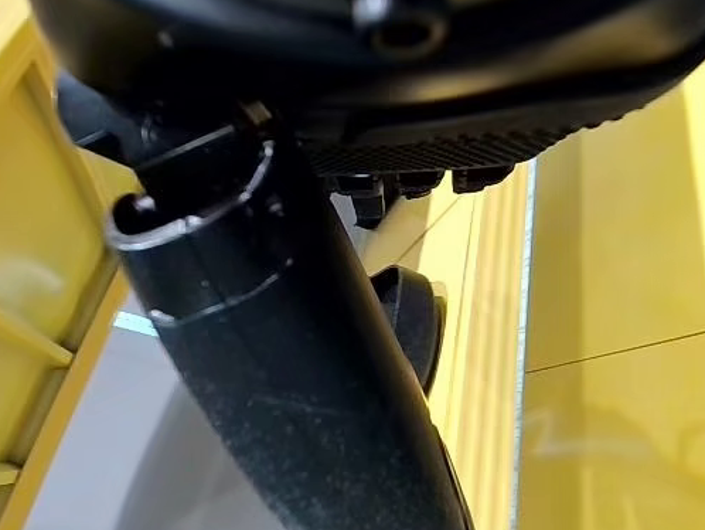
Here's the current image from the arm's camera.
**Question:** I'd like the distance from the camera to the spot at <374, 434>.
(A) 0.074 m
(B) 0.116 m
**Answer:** (A) 0.074 m

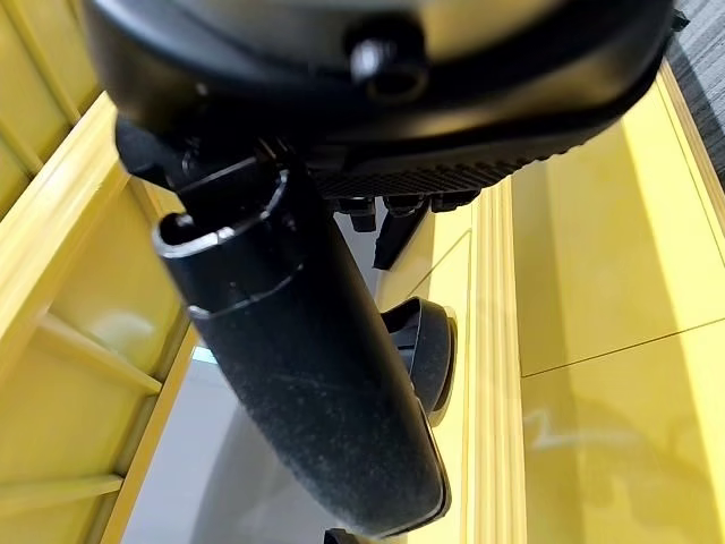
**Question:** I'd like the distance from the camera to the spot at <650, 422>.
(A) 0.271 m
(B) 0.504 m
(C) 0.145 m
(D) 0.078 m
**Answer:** (B) 0.504 m

